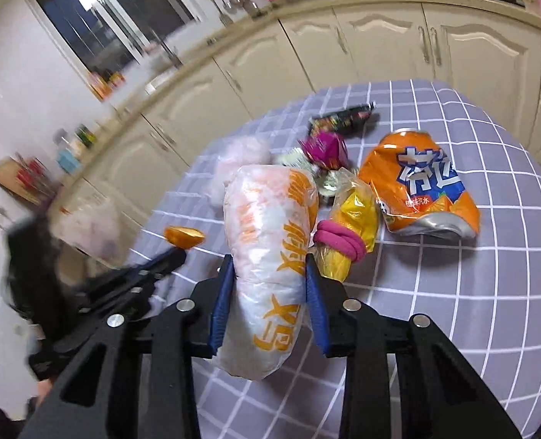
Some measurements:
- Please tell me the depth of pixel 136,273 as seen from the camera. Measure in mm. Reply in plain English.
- Close to 178 millimetres.
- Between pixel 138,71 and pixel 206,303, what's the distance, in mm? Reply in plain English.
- About 1766 millimetres, straight-line.
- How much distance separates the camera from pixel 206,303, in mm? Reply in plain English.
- Around 84 millimetres.
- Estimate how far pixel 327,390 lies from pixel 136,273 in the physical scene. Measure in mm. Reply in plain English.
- Roughly 177 millimetres in a straight line.
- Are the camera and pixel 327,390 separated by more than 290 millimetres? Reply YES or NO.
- NO
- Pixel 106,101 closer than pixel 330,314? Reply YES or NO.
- NO
